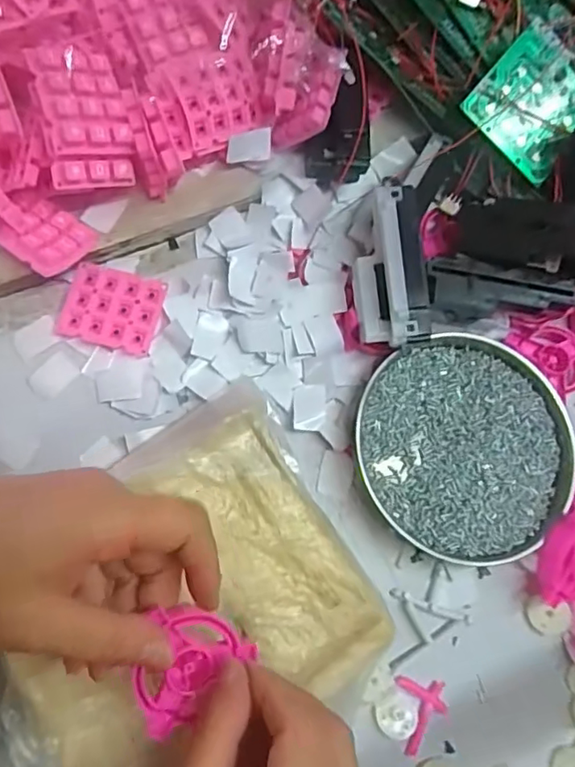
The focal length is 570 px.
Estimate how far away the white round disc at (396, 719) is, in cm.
31.7
